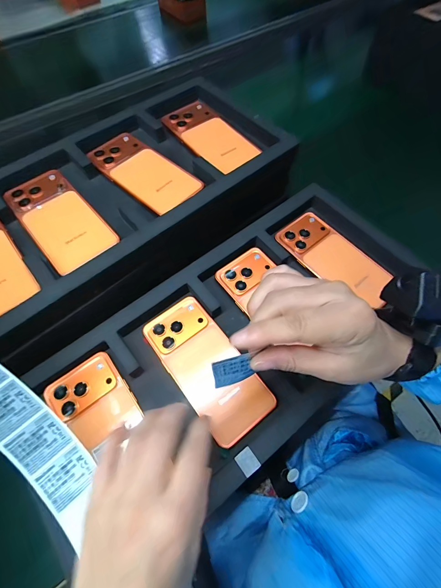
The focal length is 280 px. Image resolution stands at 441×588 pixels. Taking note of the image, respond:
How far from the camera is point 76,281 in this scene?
0.931 ft

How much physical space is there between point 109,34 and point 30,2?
0.37m

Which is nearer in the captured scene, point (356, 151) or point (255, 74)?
point (356, 151)

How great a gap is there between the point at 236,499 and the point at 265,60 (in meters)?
1.88

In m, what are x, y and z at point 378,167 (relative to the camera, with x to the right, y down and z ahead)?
(0.656, -0.524, 1.145)

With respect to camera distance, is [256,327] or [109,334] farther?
[109,334]

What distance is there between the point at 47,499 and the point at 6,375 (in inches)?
4.12

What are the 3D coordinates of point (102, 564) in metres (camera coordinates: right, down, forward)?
(-0.065, 0.148, 0.151)

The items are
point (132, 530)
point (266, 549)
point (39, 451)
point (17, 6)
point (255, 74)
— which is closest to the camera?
point (132, 530)

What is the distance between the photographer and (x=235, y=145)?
0.39 m

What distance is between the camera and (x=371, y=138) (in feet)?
3.56

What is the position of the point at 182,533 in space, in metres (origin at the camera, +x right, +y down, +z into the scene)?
(-0.022, 0.138, 0.159)

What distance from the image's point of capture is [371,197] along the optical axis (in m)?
1.29

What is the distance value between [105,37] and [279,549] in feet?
6.44

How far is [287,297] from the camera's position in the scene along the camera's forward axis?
0.18 metres

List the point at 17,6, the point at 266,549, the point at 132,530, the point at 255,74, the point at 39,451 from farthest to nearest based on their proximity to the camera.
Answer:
1. the point at 255,74
2. the point at 17,6
3. the point at 266,549
4. the point at 39,451
5. the point at 132,530

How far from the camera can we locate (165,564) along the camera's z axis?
151 millimetres

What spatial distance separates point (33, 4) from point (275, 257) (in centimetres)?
155.9

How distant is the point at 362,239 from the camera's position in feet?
1.25

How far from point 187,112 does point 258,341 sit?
40.1 cm

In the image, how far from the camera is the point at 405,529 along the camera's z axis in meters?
0.22

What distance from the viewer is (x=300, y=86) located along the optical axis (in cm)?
152.4
